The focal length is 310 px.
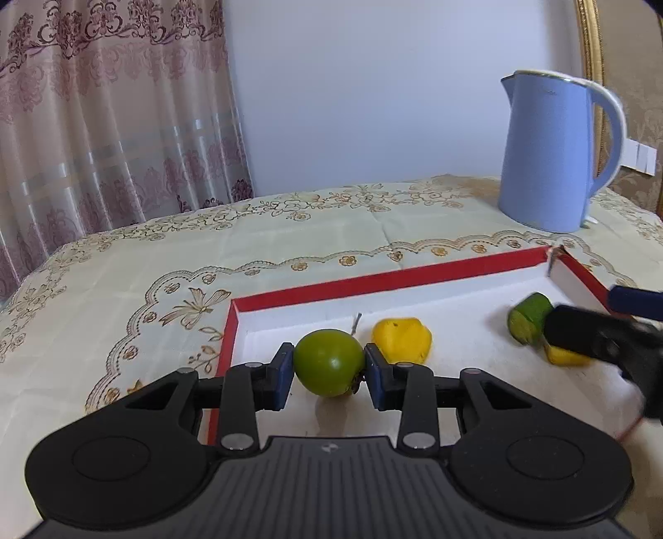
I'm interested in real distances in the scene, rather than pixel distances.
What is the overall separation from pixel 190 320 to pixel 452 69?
1.053 metres

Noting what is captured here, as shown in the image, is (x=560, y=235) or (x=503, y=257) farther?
(x=560, y=235)

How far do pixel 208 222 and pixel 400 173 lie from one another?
814 mm

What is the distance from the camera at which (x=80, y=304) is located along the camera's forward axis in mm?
315

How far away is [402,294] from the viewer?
25.7 centimetres

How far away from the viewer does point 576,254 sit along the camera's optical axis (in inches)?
12.12

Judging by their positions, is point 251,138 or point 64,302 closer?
point 64,302

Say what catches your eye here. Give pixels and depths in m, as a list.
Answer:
- curtain [104, 137]: 0.649 m
- red-rimmed tray [373, 281]: 0.253 m
- round green fruit [329, 361]: 0.127 m

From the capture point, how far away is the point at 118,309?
0.987ft

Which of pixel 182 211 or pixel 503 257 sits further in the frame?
pixel 182 211

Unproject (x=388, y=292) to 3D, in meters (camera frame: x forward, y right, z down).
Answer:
(0.255, 0.049, 0.013)

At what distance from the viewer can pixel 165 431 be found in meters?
0.059

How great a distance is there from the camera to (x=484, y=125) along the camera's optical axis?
892 millimetres

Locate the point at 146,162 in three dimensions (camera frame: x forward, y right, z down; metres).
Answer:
(0.789, -0.563, -0.349)

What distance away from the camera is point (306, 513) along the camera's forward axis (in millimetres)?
42

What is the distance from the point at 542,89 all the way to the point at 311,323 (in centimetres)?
41.5

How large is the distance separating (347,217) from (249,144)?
0.933 metres

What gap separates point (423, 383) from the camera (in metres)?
0.087
